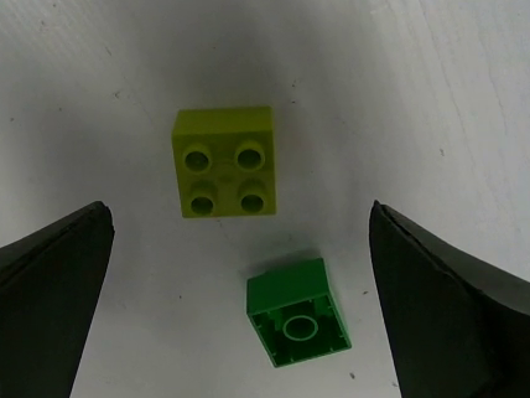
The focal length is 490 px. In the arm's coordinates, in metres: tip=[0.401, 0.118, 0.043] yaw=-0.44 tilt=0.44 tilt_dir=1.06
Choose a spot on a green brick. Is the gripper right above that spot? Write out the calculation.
Green brick: pixel (223, 148)
Spot straight below the gripper: (240, 200)
Gap right in the picture ≈ -0.005 m
Gap up in the picture ≈ 0.016 m
Picture right, in the arm's axes = (cos(yaw), sin(yaw)) = (cos(-0.44), sin(-0.44)) = (0.905, -0.426)
Picture up, in the arm's axes = (-sin(yaw), cos(yaw)) = (0.426, 0.905)
Move = gap right × picture right + gap up × picture up = -0.005 × (0.905, -0.426) + 0.016 × (0.426, 0.905) = (0.002, 0.017) m
Target = tip + move = (0.401, 0.118) + (0.002, 0.017) = (0.403, 0.135) m
Length of the move = √(0.002² + 0.017²) = 0.017 m
Lined up (within 0.02 m)? 0.017 < 0.02, so yes
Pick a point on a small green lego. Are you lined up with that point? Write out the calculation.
Small green lego: pixel (291, 306)
Spot straight below the gripper: (240, 200)
Gap right in the picture ≈ 0.018 m
Gap up in the picture ≈ -0.051 m
Picture right, in the arm's axes = (cos(yaw), sin(yaw)) = (cos(-0.44), sin(-0.44)) = (0.905, -0.426)
Picture up, in the arm's axes = (-sin(yaw), cos(yaw)) = (0.426, 0.905)
Move = gap right × picture right + gap up × picture up = 0.018 × (0.905, -0.426) + (-0.051) × (0.426, 0.905) = (-0.005, -0.054) m
Target = tip + move = (0.401, 0.118) + (-0.005, -0.054) = (0.396, 0.064) m
Length of the move = √((-0.005)² + (-0.054)²) = 0.054 m
Lined up (within 0.02 m)? 0.054 ≥ 0.02, so no
